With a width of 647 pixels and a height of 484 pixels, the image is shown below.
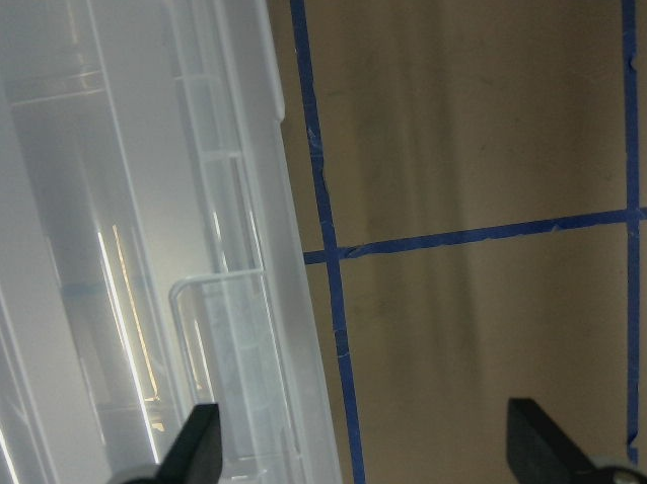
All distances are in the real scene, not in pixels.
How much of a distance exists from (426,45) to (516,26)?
6.6cm

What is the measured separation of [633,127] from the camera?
0.353m

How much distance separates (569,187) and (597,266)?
6.9 centimetres

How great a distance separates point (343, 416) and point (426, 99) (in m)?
0.261

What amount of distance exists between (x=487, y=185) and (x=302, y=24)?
0.591 ft

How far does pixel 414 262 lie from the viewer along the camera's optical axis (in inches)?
14.51

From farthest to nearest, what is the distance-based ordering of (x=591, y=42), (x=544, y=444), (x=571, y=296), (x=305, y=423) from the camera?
(x=571, y=296)
(x=591, y=42)
(x=305, y=423)
(x=544, y=444)

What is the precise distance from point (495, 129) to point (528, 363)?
0.629ft

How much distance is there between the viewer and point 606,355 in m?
0.387

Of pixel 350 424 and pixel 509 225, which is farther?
pixel 350 424

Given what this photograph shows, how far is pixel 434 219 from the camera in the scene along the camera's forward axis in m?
0.363

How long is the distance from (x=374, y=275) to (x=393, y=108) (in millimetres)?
127

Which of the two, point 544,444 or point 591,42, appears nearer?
point 544,444

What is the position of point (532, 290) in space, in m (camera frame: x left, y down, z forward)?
(-0.167, 0.038, 0.375)

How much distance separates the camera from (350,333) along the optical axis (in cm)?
37.8

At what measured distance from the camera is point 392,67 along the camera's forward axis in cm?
34.1

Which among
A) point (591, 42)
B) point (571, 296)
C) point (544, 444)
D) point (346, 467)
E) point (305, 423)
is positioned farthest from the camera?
point (346, 467)

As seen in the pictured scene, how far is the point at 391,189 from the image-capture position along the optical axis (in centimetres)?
35.8

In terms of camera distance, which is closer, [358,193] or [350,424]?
[358,193]

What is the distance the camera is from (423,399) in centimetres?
39.1

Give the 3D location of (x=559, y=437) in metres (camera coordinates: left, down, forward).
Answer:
(-0.060, 0.050, 0.119)

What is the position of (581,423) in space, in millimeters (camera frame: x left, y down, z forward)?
(-219, 155, 398)

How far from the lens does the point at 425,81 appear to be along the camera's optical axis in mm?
344
